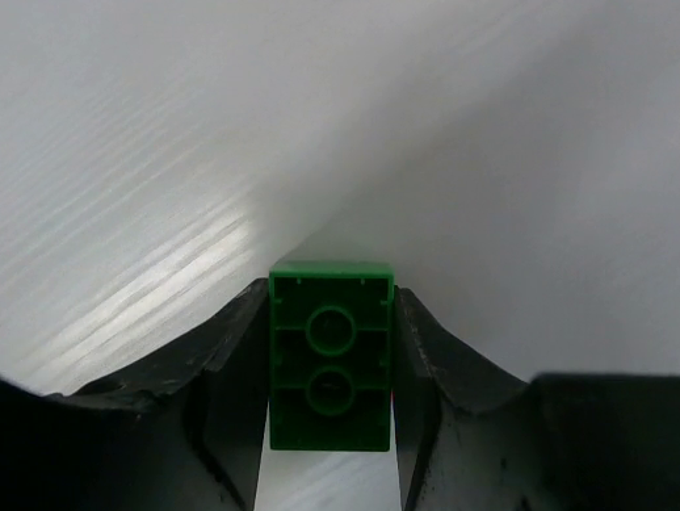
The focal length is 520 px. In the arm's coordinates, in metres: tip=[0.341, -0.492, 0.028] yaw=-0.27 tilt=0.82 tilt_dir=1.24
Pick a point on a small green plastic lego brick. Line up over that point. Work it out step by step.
Small green plastic lego brick: pixel (331, 359)
Going straight down, the gripper lands at: (332, 296)
Offset right in the image ≈ 0.000 m
Offset up in the image ≈ -0.014 m
Image right, in the arm's axes = (cos(yaw), sin(yaw)) = (cos(-0.27), sin(-0.27)) = (0.964, -0.267)
Image up, in the arm's axes = (-sin(yaw), cos(yaw)) = (0.267, 0.964)
Move = offset right × image right + offset up × image up = 0.000 × (0.964, -0.267) + (-0.014) × (0.267, 0.964) = (-0.004, -0.013) m
New position = tip + move = (0.341, -0.492) + (-0.004, -0.013) = (0.337, -0.505) m
Distance to move = √((-0.004)² + (-0.013)²) = 0.014 m
Lined up to begin with (within 0.02 m)? 0.014 < 0.02, so yes
